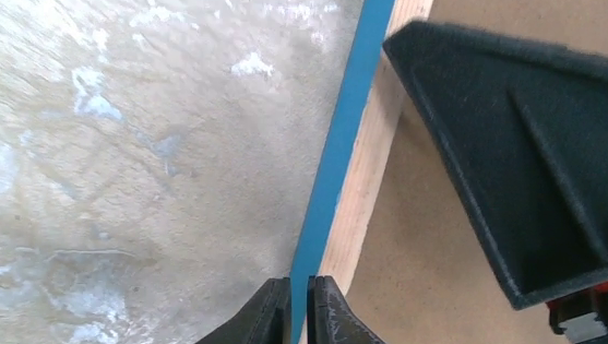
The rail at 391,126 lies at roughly 0.164 m from the camera.
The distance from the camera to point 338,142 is 0.165 m.
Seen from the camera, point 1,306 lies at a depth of 0.141 m.
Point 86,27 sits 0.137 m from the camera.
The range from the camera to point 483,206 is 0.118 m.
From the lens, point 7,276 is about 0.140 m away.
